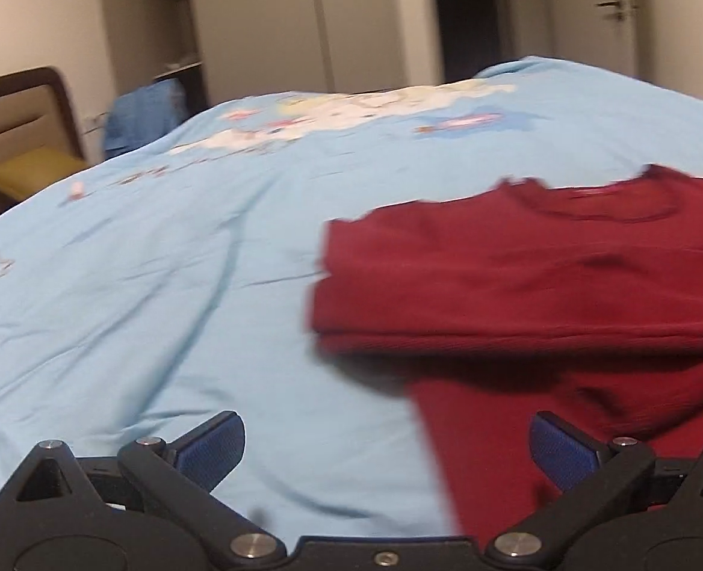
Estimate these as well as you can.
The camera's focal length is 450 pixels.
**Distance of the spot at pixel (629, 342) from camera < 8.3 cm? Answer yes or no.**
no

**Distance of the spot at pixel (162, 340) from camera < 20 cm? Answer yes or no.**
no

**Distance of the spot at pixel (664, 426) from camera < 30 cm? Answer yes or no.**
yes

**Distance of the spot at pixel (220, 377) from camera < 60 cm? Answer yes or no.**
yes

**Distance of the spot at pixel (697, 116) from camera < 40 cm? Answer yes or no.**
no

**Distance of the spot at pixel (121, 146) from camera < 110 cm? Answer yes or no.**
no

